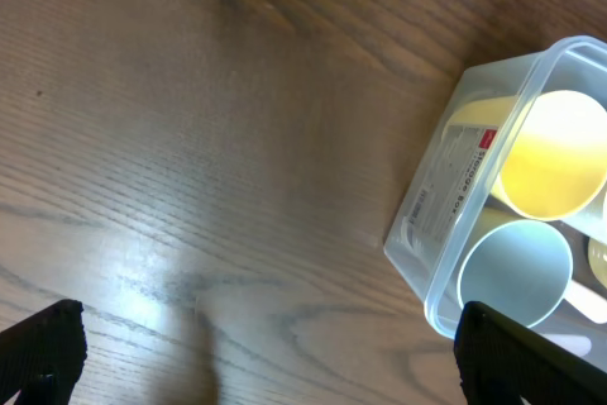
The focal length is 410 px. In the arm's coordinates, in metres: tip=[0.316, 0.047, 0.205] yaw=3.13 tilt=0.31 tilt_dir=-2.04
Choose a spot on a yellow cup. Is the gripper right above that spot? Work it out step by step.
Yellow cup: pixel (558, 165)
Going straight down, the gripper lands at: (222, 170)
Error right in the picture ≈ 0.207 m
Error up in the picture ≈ 0.014 m
Picture right, in the arm's axes = (cos(yaw), sin(yaw)) = (cos(3.13), sin(3.13)) = (-1.000, 0.012)
Picture up, in the arm's axes = (-sin(yaw), cos(yaw)) = (-0.012, -1.000)
Move = error right × picture right + error up × picture up = 0.207 × (-1.000, 0.012) + 0.014 × (-0.012, -1.000) = (-0.207, -0.012) m
New position = tip + move = (0.316, 0.047) + (-0.207, -0.012) = (0.109, 0.035) m
Distance to move = √((-0.207)² + (-0.012)²) = 0.207 m
Lined up (within 0.02 m)? 0.207 ≥ 0.02, so no
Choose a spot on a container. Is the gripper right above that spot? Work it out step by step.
Container: pixel (583, 65)
Going straight down, the gripper lands at: (222, 170)
Error right in the picture ≈ 0.199 m
Error up in the picture ≈ 0.073 m
Picture right, in the arm's axes = (cos(yaw), sin(yaw)) = (cos(3.13), sin(3.13)) = (-1.000, 0.012)
Picture up, in the arm's axes = (-sin(yaw), cos(yaw)) = (-0.012, -1.000)
Move = error right × picture right + error up × picture up = 0.199 × (-1.000, 0.012) + 0.073 × (-0.012, -1.000) = (-0.200, -0.071) m
New position = tip + move = (0.316, 0.047) + (-0.200, -0.071) = (0.116, -0.024) m
Distance to move = √((-0.200)² + (-0.071)²) = 0.212 m
Lined up (within 0.02 m)? 0.212 ≥ 0.02, so no
